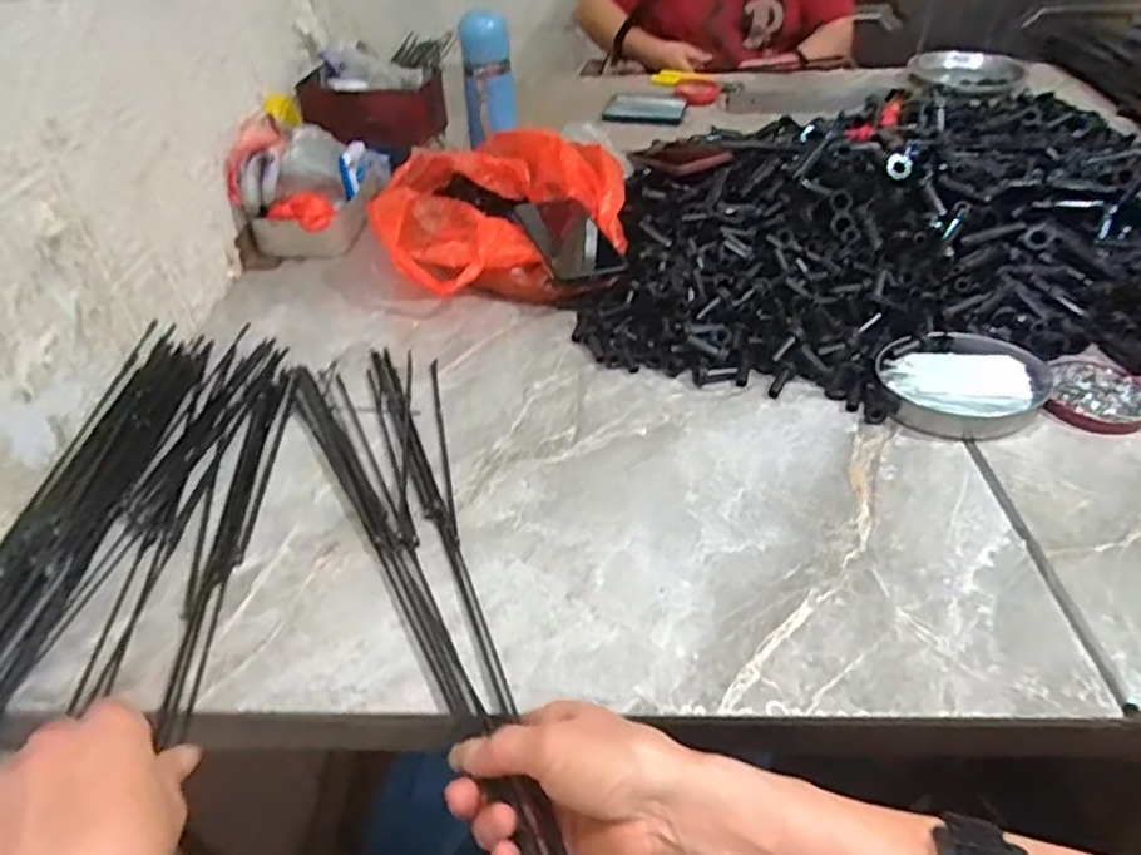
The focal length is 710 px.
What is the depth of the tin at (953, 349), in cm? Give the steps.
Endpoints: (875, 374), (1051, 388)
Real size ~ 14.9 cm
Size in pixels = sqrt((1051 - 875)**2 + (388 - 374)**2) = 177 px
Distance = focal length * real size / size in pixels = 710 * 14.9 / 177 = 59.8 cm
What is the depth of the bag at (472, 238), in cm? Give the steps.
Endpoints: (367, 216), (620, 216)
Real size ~ 28.2 cm
Size in pixels = 620 - 367 = 253 px
Distance = focal length * real size / size in pixels = 710 * 28.2 / 253 = 79.1 cm
